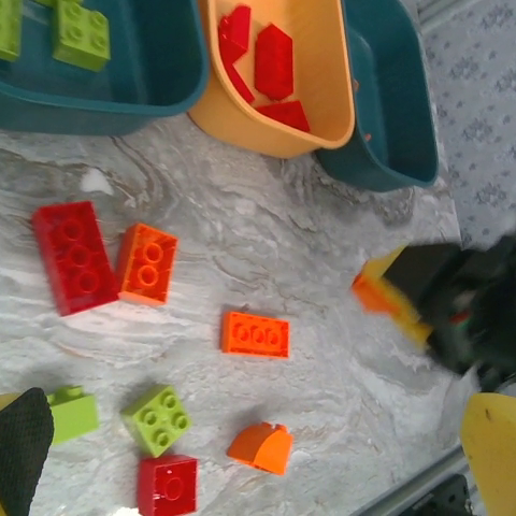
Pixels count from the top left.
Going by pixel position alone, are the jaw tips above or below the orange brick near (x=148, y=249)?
In the image, the jaw tips are below the orange brick near (x=148, y=249).
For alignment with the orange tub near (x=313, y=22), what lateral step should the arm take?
About 6.3 cm right, I think.
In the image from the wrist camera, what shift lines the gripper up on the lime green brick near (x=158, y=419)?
Move the gripper 5.7 cm left and 13.1 cm down.
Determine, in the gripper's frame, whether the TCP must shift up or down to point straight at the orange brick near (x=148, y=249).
In the end effector's frame, the vertical direction toward the orange brick near (x=148, y=249) is down.
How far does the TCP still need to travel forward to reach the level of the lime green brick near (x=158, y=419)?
About 12.3 cm.
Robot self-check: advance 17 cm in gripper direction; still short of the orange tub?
yes
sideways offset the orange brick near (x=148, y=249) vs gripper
Just about 6.9 cm left.
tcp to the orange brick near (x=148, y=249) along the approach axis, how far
18.8 cm more.
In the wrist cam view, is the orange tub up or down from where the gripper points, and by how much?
10.6 cm up in the tool frame.
